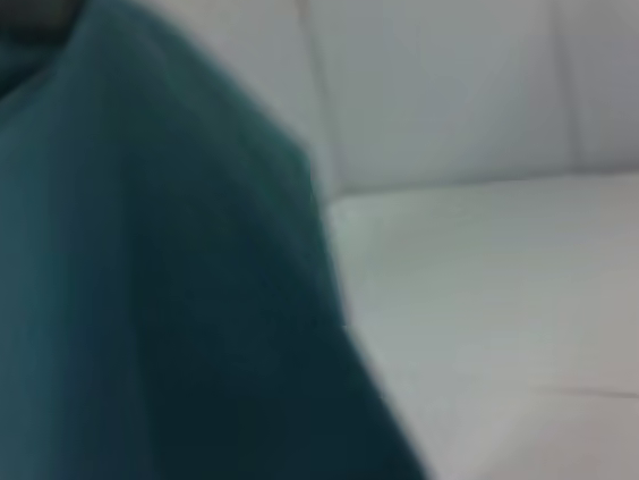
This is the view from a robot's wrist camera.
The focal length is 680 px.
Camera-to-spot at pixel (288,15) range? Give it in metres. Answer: The camera is 1.136 m from the spot at pixel (288,15).
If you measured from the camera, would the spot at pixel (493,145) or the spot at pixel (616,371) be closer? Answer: The spot at pixel (616,371), I think.
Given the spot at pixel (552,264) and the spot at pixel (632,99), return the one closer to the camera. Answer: The spot at pixel (552,264).
